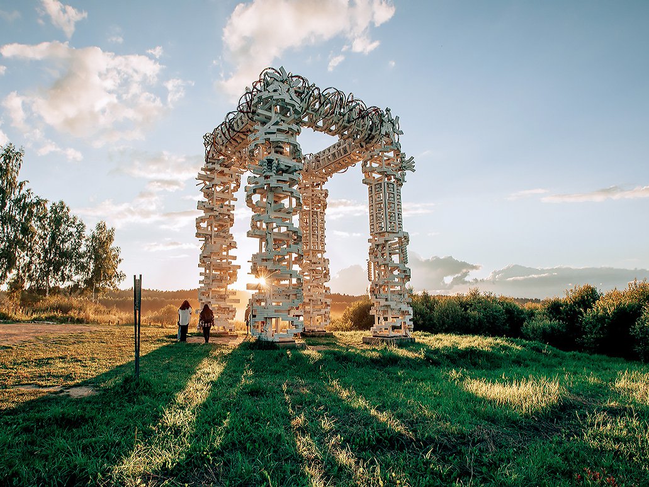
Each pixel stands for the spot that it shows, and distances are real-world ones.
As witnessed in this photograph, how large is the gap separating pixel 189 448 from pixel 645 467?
16.5 feet

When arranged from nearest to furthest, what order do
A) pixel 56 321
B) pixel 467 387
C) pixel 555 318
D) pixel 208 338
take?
pixel 467 387 < pixel 208 338 < pixel 555 318 < pixel 56 321

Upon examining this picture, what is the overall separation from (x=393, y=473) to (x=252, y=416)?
2.20 m

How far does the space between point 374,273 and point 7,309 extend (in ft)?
75.2

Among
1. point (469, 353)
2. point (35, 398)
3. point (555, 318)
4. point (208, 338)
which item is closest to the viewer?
point (35, 398)

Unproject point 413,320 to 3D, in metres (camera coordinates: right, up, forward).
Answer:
(4.63, -4.02, 19.81)

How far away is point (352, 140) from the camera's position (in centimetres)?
1515

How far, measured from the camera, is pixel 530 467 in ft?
13.7

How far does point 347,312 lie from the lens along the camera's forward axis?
22629 mm

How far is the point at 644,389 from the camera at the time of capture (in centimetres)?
747

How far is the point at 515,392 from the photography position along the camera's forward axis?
6.73 metres

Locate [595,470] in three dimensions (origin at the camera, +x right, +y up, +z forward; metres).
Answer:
(2.90, -2.45, 4.23)

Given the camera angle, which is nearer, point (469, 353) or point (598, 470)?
point (598, 470)

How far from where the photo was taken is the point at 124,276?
34305 mm

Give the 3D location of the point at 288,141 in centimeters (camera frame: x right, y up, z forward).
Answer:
(-120, 335, 1198)

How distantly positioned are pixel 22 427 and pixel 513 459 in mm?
6037

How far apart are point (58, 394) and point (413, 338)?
420 inches

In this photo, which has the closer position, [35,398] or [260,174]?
[35,398]

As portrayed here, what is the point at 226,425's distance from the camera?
15.5 feet

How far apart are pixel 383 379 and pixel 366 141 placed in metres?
9.65

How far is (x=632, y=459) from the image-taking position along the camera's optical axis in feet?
14.8

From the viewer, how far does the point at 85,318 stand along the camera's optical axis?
21.8 metres

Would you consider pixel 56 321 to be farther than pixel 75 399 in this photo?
Yes
